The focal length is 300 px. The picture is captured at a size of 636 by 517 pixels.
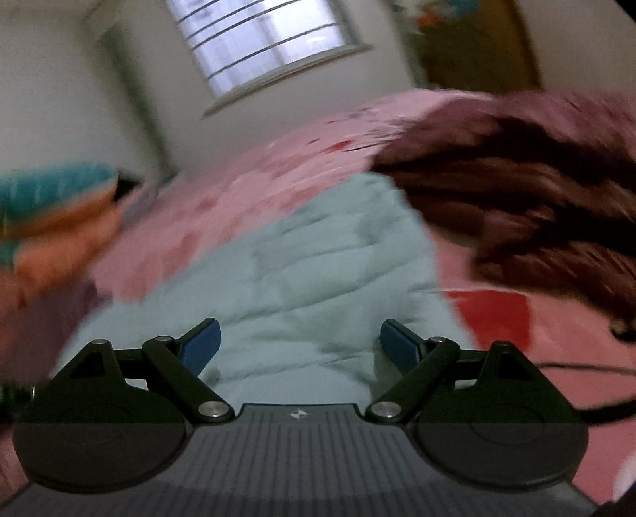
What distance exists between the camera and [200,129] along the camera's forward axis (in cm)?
223.4

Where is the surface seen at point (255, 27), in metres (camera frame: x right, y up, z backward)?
(-0.536, 2.041, -1.917)

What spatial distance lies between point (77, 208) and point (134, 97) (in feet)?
5.919

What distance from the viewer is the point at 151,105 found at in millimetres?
2046

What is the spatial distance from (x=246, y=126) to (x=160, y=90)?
34.91 inches

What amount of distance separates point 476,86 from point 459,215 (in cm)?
183.9

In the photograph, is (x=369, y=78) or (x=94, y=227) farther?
(x=369, y=78)

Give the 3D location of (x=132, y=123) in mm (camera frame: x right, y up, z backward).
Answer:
(-1624, 1245, -2028)

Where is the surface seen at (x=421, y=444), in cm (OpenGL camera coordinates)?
(1.9, -3.4, -4.6)

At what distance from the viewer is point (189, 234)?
70.3 cm

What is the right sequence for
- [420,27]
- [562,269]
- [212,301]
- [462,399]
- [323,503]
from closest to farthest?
[323,503], [462,399], [562,269], [212,301], [420,27]

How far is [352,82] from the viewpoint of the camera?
215.0cm

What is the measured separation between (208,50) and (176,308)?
2.655 metres

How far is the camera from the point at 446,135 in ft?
0.886

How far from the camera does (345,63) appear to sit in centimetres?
206.5

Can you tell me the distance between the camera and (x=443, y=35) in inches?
55.97

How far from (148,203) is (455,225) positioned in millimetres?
1860

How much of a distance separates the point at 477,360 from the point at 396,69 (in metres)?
2.718

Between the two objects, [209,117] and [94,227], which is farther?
[209,117]

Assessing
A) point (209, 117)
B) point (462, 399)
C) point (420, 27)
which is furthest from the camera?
point (209, 117)

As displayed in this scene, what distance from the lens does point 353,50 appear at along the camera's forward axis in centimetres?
201.4

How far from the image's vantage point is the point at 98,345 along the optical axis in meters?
0.076

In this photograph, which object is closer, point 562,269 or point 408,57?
point 562,269
